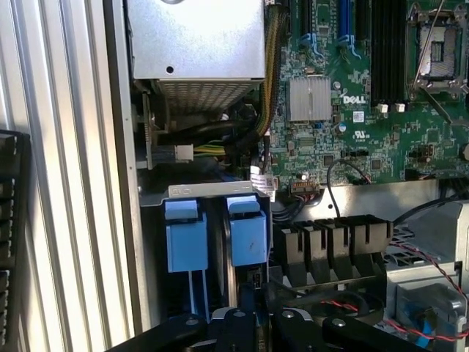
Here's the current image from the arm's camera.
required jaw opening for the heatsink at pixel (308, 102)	1.8 inches
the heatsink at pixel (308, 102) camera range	11.2 inches
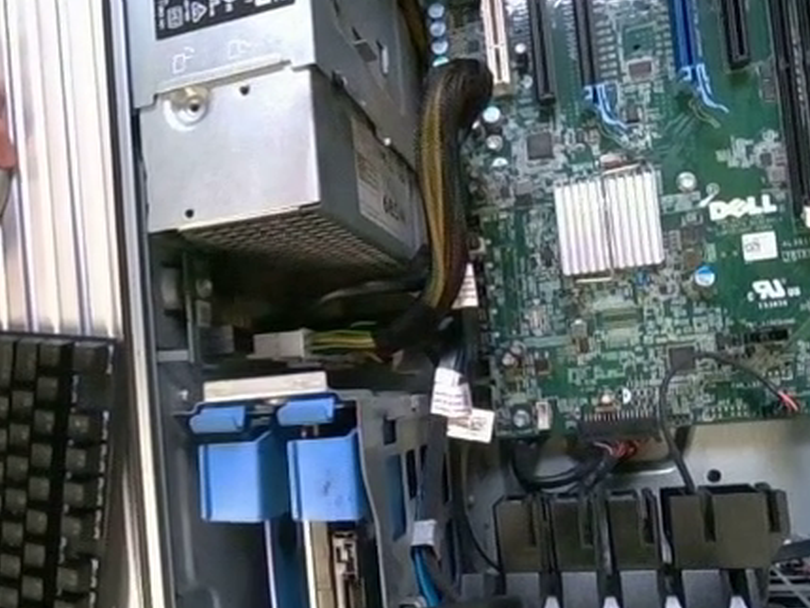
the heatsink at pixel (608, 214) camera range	12.8 inches
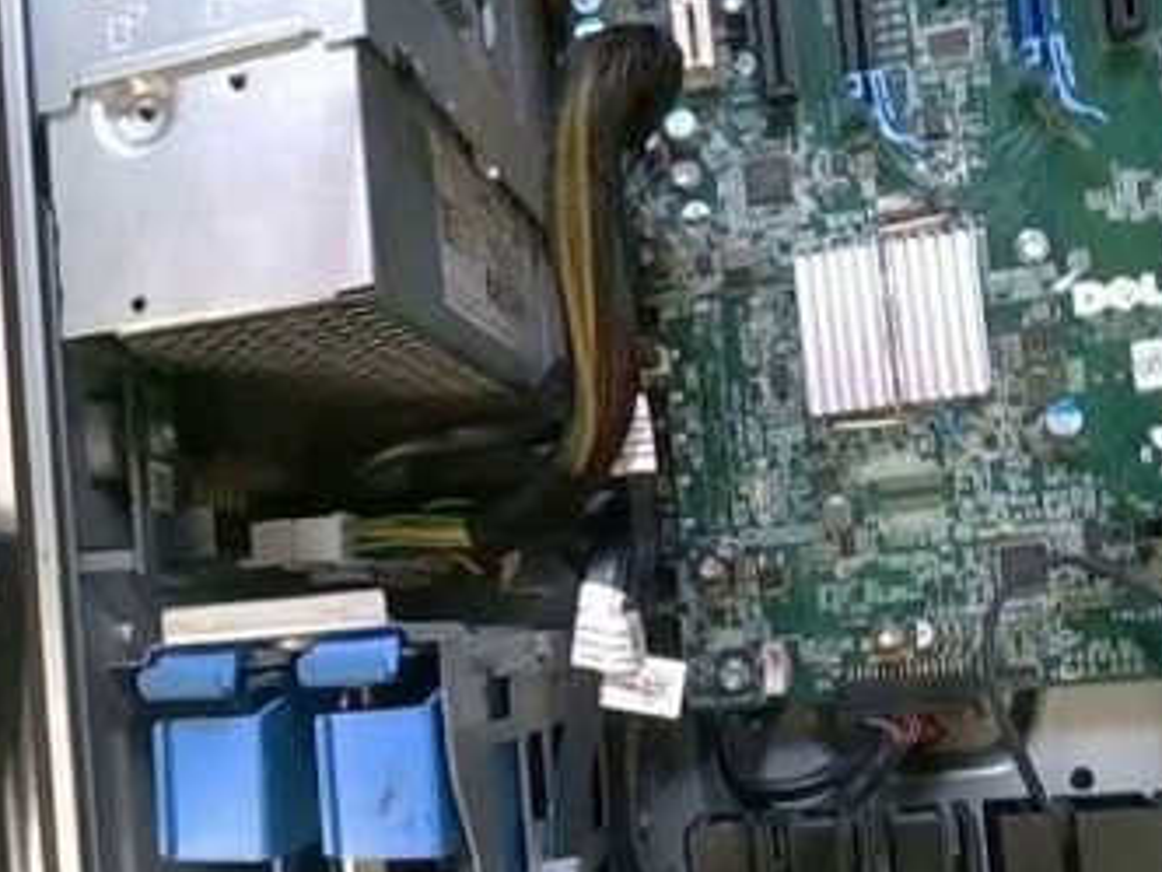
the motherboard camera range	12.9 inches
